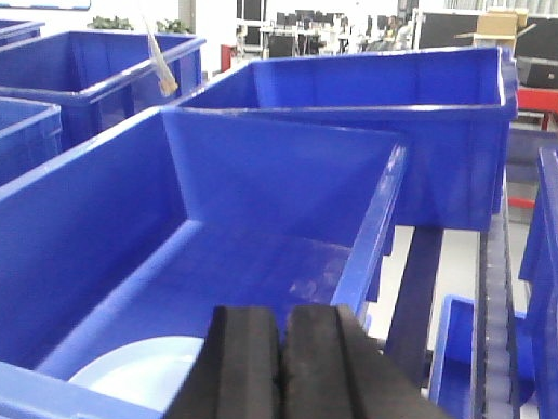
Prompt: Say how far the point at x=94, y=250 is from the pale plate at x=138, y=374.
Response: 19.4 centimeters

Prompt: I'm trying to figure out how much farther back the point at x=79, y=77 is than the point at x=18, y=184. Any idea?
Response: 75.1 centimeters

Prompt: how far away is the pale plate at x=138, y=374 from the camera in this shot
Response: 49.6 centimeters

